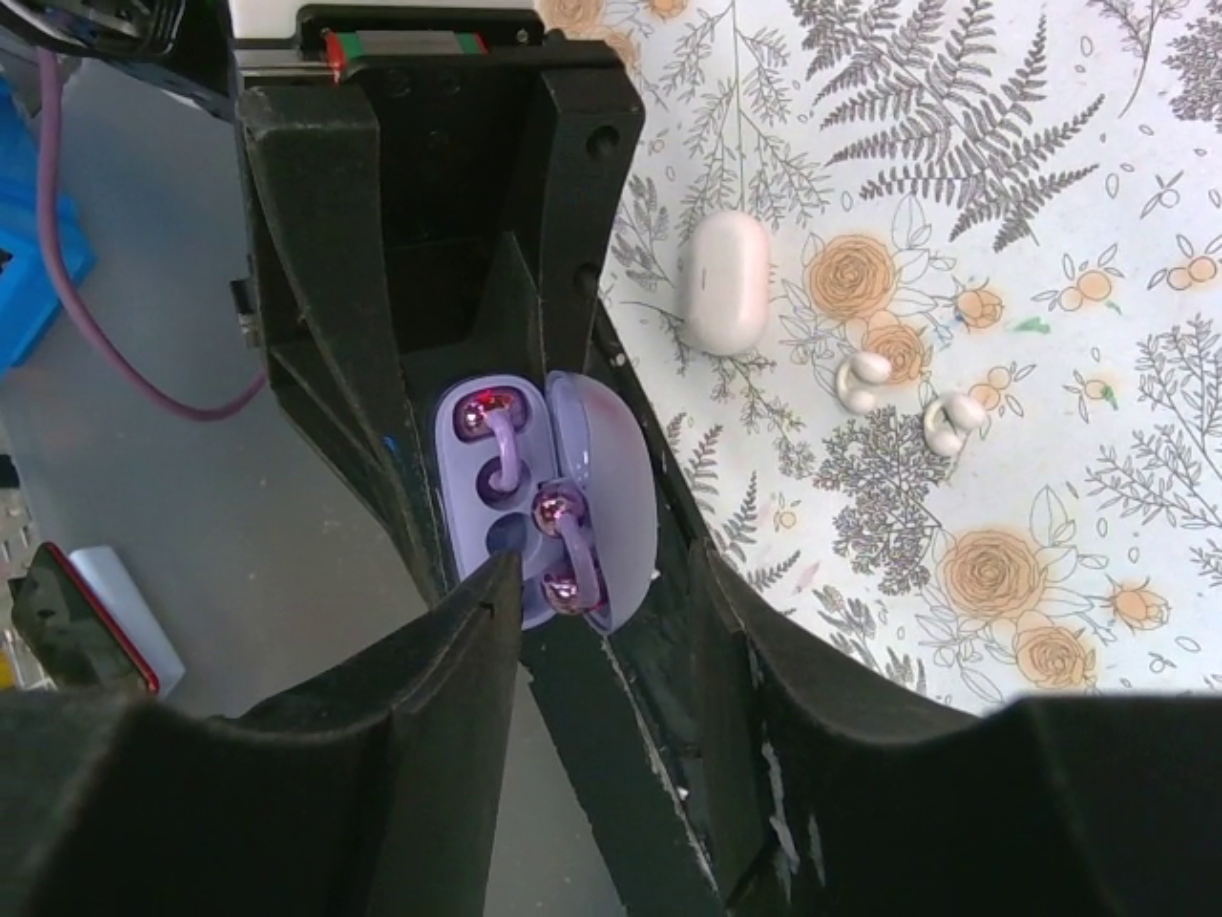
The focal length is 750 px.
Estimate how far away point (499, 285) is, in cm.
19.2
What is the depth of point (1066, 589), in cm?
31.4
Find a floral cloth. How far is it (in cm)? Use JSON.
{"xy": [982, 180], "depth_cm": 32.4}
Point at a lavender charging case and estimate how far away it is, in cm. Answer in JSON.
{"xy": [583, 438], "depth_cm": 16.2}
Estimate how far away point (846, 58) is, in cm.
34.6
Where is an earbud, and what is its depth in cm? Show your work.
Position in the image: (863, 371)
Edge pixels: (846, 407), (873, 354)
Span in pixels = sqrt((873 - 846)^2 + (407 - 354)^2) = 59 px
True span ≈ 2.6 cm
Depth = focal length * true span / span in pixels = 750 * 2.6 / 59 = 33.1 cm
